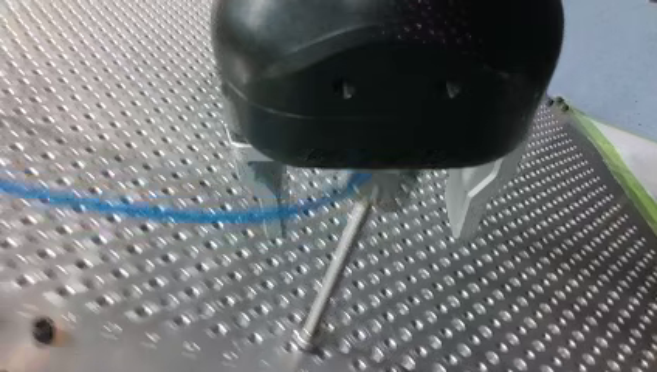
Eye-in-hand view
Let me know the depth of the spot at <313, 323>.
about 260 millimeters

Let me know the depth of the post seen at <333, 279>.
about 240 millimeters

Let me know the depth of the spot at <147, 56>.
about 472 millimeters

